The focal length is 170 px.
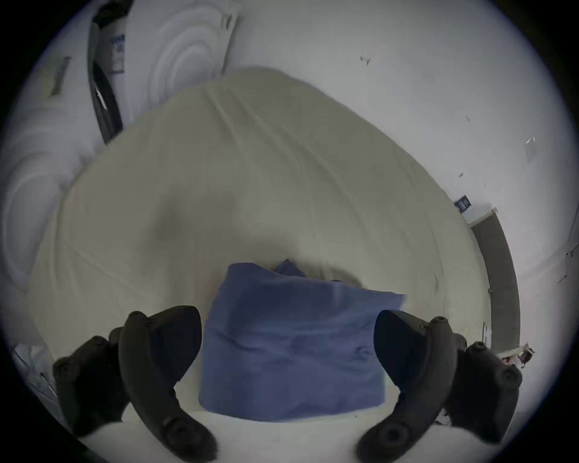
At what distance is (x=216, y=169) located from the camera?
219mm

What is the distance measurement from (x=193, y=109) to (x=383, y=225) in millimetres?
449

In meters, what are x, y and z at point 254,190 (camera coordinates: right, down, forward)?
(-0.048, -0.057, 0.226)

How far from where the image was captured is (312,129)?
354 millimetres

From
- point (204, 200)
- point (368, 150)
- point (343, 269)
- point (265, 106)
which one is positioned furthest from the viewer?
point (368, 150)

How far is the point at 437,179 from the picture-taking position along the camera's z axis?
859mm

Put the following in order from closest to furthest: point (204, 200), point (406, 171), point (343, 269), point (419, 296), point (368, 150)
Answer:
point (204, 200) → point (343, 269) → point (419, 296) → point (368, 150) → point (406, 171)

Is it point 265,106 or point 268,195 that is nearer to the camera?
point 268,195

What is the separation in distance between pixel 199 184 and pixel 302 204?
147mm

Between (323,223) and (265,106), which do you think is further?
(265,106)

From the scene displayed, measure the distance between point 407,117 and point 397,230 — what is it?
77.9cm

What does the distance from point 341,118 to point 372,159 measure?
7.81 inches

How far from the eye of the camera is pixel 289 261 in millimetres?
204

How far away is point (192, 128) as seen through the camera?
232mm

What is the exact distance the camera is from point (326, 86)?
631 mm

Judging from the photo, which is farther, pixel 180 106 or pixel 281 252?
pixel 180 106

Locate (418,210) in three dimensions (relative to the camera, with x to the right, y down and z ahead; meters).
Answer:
(0.398, -0.069, 0.431)

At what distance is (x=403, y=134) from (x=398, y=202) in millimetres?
682

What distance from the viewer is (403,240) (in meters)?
0.32

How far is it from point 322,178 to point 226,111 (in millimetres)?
237

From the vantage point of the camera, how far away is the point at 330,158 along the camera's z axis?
0.33 m

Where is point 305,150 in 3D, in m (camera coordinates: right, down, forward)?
(0.030, -0.158, 0.304)

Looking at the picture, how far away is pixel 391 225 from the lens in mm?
321
